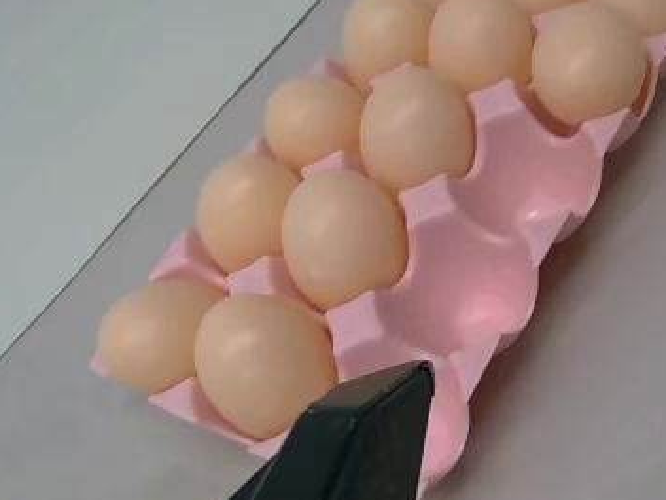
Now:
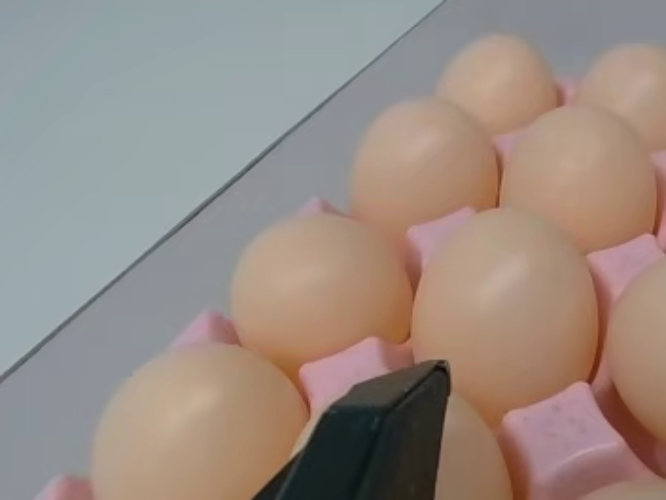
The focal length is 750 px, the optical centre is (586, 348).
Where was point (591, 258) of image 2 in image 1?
[470, 98]
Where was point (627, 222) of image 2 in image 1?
[497, 71]
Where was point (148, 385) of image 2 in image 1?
[219, 179]
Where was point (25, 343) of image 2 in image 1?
[170, 158]
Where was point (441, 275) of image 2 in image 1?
[370, 112]
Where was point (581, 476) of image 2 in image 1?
[435, 226]
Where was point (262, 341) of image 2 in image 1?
[281, 154]
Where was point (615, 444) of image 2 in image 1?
[454, 208]
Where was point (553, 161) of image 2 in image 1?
[452, 31]
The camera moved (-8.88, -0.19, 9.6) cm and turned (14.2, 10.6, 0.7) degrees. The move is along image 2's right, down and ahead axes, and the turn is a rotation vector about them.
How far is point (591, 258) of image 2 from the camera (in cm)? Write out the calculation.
Same point in image 1: (470, 98)
Lens distortion: small
Without the rotation = (470, 98) rotated by (-14.2, -10.6, -0.7) degrees = (329, 288)
Parallax in x = 329 - 591 = -262 px
Pixels from centre = 329 - 586 = -257 px
Depth = (focal length · move right - pixels from centre · move ahead) / parallax = (750 · (-8.88) - (-257) · 9.6) / (-262) = (-6660 - (-2467.2)) / (-262) = -4192.8 / (-262) = 16.0 cm
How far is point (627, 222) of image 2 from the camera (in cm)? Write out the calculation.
Same point in image 1: (497, 71)
Lens distortion: small
Without the rotation = (497, 71) rotated by (-14.2, -10.6, -0.7) degrees = (358, 264)
Parallax in x = 358 - 627 = -269 px
Pixels from centre = 358 - 586 = -228 px
Depth = (focal length · move right - pixels from centre · move ahead) / parallax = (750 · (-8.88) - (-228) · 9.6) / (-269) = (-6660 - (-2188.8)) / (-269) = -4471.2 / (-269) = 16.6 cm
